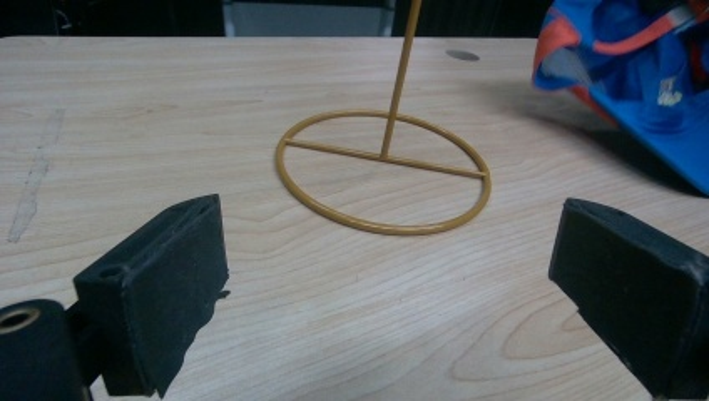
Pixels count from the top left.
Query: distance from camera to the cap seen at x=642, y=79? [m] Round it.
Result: 0.32 meters.
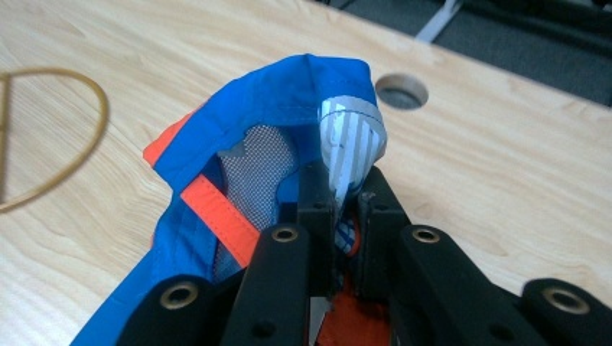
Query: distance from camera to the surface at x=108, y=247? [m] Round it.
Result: 0.20 meters.
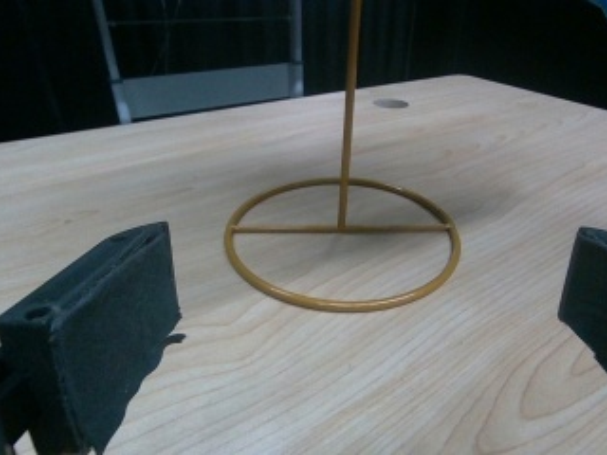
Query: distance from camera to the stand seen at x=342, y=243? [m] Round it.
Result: 0.27 meters.
